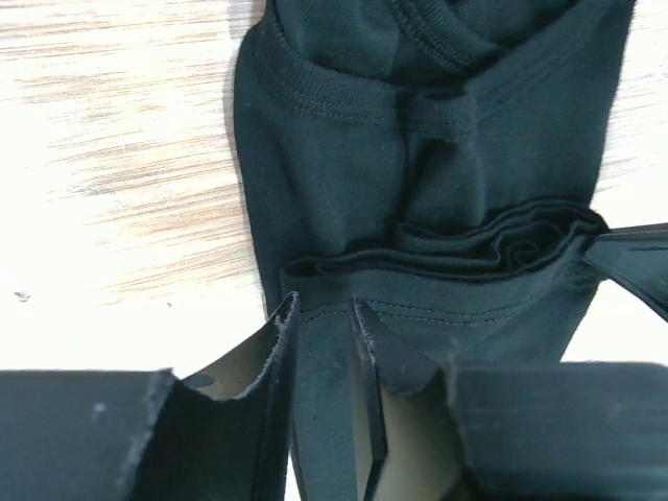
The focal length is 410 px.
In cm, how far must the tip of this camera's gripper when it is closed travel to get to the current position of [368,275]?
2.0

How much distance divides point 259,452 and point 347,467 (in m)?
0.163

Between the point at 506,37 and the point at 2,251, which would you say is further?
the point at 506,37

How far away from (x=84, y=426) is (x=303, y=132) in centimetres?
11.8

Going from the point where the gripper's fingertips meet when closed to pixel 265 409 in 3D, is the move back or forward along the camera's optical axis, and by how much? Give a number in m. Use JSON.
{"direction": "back", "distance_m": 0.077}

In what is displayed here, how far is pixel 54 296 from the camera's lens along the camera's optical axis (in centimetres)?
13.8

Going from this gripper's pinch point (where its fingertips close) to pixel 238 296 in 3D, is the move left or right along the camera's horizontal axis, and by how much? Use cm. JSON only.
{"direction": "left", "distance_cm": 3.5}

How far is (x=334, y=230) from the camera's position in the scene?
0.501 feet

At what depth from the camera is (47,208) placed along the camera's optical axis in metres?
0.127

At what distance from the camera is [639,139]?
21.0 cm

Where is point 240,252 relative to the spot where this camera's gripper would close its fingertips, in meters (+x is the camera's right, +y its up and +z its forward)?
(-0.033, 0.018, 0.007)

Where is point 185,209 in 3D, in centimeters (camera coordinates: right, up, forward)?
(-5.2, 1.5, 14.2)

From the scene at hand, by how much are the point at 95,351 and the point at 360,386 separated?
108 mm

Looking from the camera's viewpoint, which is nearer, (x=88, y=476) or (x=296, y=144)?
(x=88, y=476)

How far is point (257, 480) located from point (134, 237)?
0.100 m

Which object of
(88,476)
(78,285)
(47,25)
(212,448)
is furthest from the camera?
(78,285)

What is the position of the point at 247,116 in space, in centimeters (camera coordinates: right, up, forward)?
(-2.8, 4.5, 13.4)

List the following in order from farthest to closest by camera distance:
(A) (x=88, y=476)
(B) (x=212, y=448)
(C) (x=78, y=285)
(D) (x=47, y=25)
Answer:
(C) (x=78, y=285), (D) (x=47, y=25), (B) (x=212, y=448), (A) (x=88, y=476)

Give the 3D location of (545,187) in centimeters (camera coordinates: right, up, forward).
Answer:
(9.2, 2.9, 17.9)

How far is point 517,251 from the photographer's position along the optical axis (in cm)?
17.1

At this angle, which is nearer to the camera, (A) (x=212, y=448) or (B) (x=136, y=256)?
(A) (x=212, y=448)

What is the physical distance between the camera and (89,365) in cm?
15.2

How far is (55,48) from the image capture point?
11.2 centimetres

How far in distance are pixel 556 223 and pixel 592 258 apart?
0.022m

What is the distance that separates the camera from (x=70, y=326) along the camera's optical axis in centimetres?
14.4

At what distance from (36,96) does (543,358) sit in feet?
0.811

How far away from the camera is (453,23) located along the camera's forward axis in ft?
0.442
